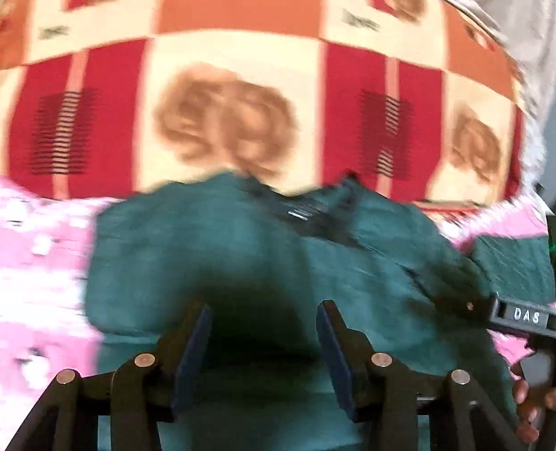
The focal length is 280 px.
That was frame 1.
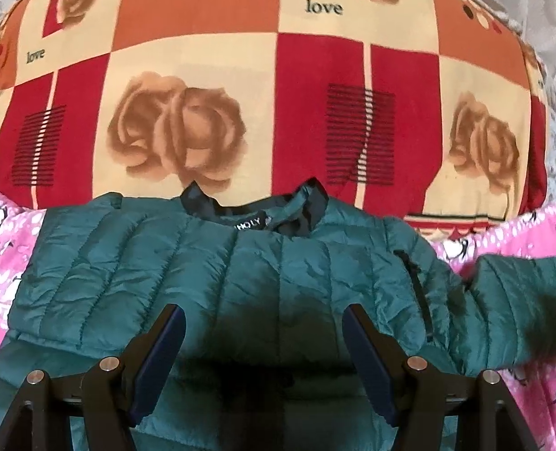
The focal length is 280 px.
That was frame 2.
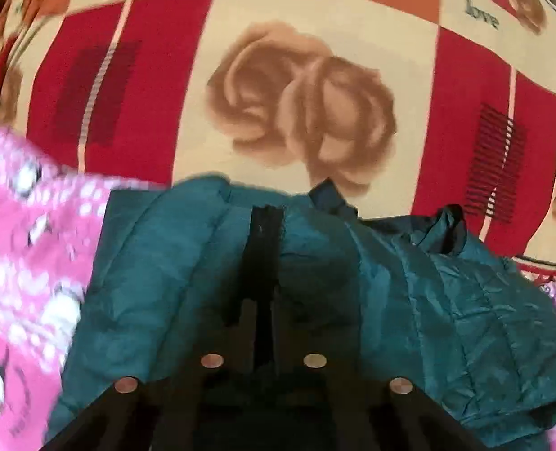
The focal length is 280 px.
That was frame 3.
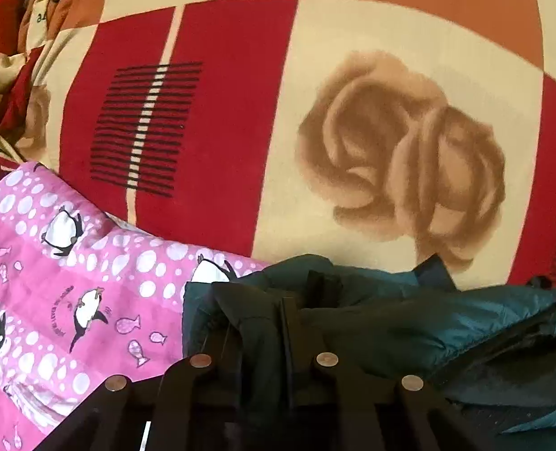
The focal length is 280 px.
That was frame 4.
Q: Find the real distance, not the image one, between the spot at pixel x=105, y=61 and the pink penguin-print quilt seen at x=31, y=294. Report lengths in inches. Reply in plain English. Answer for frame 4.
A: About 10.7 inches apart.
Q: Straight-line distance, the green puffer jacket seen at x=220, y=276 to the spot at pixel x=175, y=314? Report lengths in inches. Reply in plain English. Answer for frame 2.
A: I'd say 4.9 inches.
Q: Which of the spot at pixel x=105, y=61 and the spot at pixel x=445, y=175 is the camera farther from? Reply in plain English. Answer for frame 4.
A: I'd go with the spot at pixel x=105, y=61.
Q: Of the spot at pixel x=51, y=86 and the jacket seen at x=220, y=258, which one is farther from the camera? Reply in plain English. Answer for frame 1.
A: I'd go with the spot at pixel x=51, y=86.
